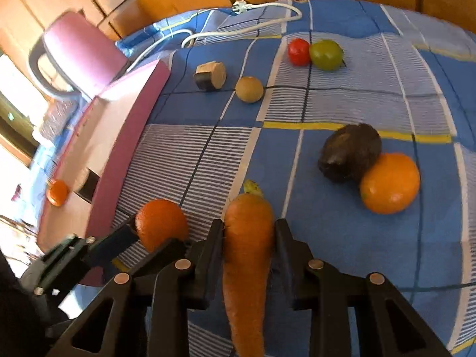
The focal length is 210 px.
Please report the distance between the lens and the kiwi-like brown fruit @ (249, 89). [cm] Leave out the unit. 17.7
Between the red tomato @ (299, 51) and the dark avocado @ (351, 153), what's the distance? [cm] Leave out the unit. 13.5
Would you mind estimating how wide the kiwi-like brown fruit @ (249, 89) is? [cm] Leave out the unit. 2.7
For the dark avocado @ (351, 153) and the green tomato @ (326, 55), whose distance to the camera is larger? green tomato
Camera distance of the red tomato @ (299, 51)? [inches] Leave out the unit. 7.0
